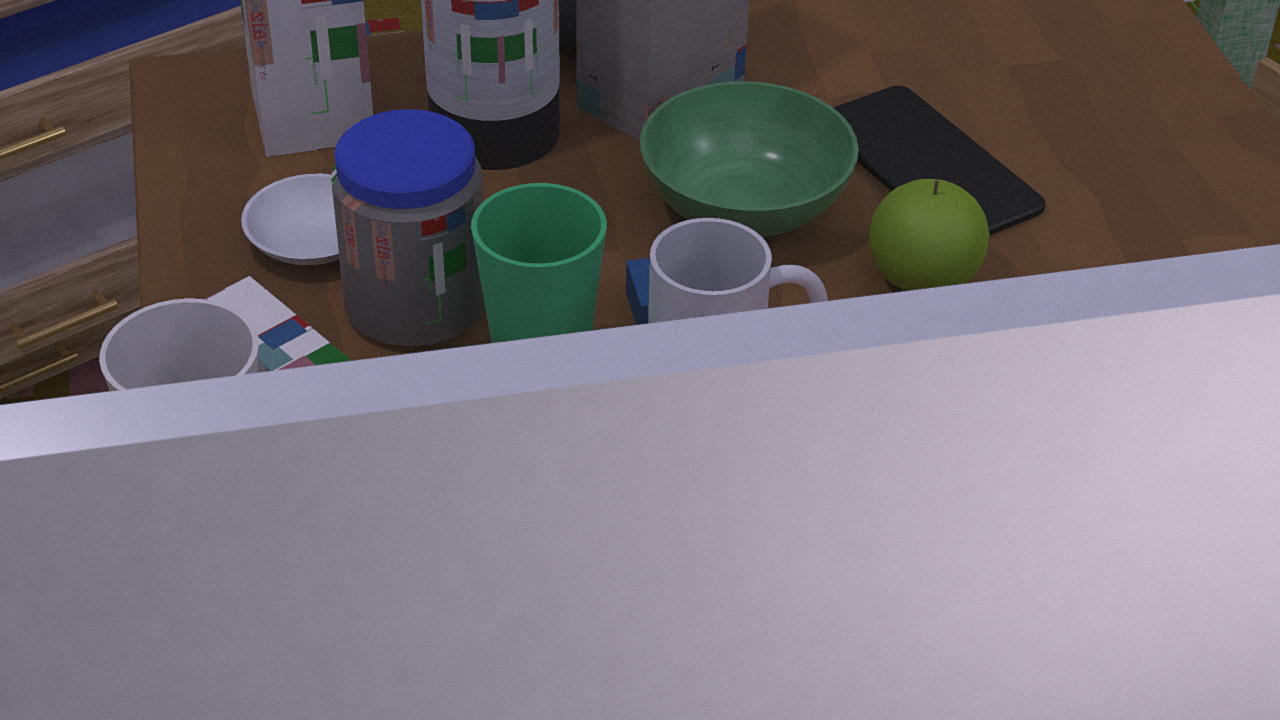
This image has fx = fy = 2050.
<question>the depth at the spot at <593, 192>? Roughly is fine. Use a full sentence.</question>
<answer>The z-distance from the camera to the spot at <593, 192> is 1.3 meters.</answer>
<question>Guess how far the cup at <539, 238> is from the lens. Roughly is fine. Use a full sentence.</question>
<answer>Along the camera's viewing axis, the cup at <539, 238> is 1.2 meters out.</answer>
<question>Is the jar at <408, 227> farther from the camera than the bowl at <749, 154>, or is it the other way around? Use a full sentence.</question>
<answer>Between the jar at <408, 227> and the bowl at <749, 154>, the more distant from the lens is the bowl.</answer>
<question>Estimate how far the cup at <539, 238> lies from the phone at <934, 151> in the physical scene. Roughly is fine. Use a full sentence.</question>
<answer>distance from the phone at <934, 151> to the cup at <539, 238> is roughly 0.3 meters</answer>
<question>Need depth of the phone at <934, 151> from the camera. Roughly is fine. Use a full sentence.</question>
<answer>The distance between the lens and the phone at <934, 151> is 1.4 meters.</answer>
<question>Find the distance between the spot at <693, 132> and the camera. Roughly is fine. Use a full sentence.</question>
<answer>The camera is separated from the spot at <693, 132> by 1.4 meters.</answer>
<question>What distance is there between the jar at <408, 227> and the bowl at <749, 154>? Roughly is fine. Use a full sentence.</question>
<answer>The jar at <408, 227> and the bowl at <749, 154> are 0.3 meters apart.</answer>
